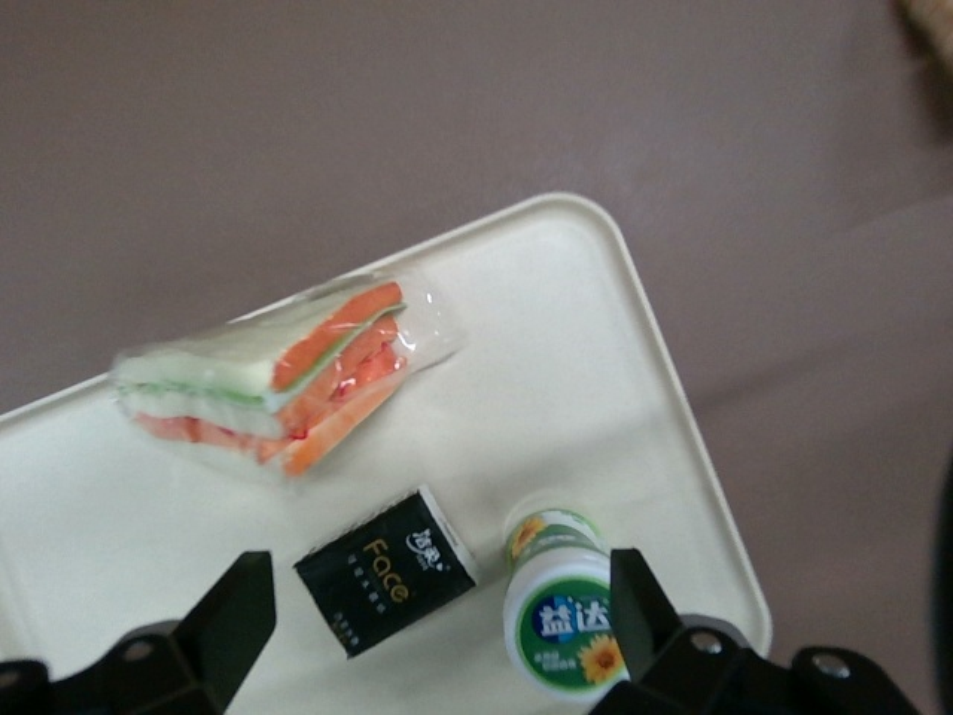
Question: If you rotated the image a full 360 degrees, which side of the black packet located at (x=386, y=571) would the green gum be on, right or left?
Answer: right

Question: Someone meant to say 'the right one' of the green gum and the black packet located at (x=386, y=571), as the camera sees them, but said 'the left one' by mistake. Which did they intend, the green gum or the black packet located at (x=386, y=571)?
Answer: the green gum

